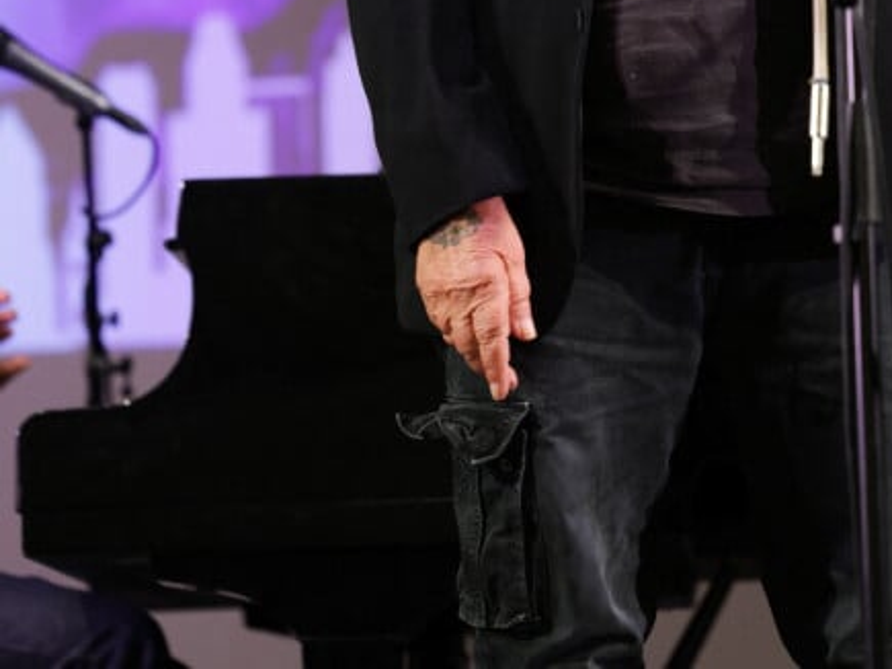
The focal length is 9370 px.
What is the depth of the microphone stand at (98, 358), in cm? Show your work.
Edge pixels: (93, 117), (104, 407)
True size ≈ 25.1 cm
Apparent size = √((104 - 93)² + (407 - 117)²) = 290 px
Depth = focal length × true size / apparent size = 9370 × 25.1 / 290 = 811.0 cm
